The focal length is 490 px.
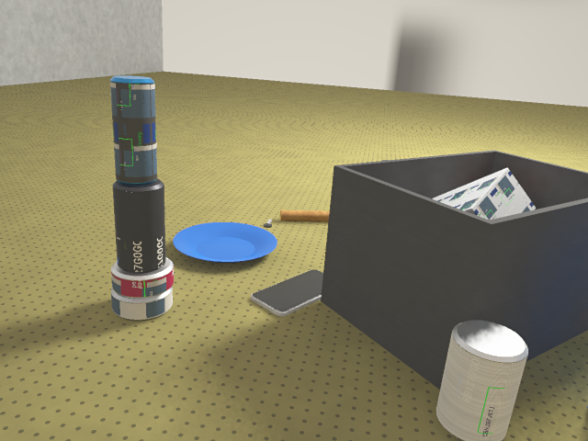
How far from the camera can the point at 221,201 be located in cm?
121.2

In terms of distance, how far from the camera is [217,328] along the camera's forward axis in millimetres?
680

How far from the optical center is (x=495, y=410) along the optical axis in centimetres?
48.8

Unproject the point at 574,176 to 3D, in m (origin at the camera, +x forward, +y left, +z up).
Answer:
(0.783, -0.450, 0.070)

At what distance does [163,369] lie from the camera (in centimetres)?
58.8

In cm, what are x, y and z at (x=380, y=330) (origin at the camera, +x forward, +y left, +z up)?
(66.3, -11.8, -14.9)

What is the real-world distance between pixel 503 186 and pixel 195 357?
0.47 metres

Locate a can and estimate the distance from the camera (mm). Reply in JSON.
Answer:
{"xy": [140, 226], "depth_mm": 641}

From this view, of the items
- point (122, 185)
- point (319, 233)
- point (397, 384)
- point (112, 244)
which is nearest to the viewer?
point (397, 384)

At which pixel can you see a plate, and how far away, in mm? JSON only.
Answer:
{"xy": [225, 242], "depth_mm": 961}

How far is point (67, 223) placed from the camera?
39.61 inches

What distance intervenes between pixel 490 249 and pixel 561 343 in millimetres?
300

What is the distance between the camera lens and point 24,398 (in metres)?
0.53

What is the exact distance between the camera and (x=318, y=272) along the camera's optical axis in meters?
0.85

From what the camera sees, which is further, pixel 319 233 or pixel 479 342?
pixel 319 233

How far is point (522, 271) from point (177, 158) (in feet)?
4.11

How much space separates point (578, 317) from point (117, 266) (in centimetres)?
66.4

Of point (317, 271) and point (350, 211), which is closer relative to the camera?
point (350, 211)

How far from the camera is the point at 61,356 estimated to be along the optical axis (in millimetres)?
598
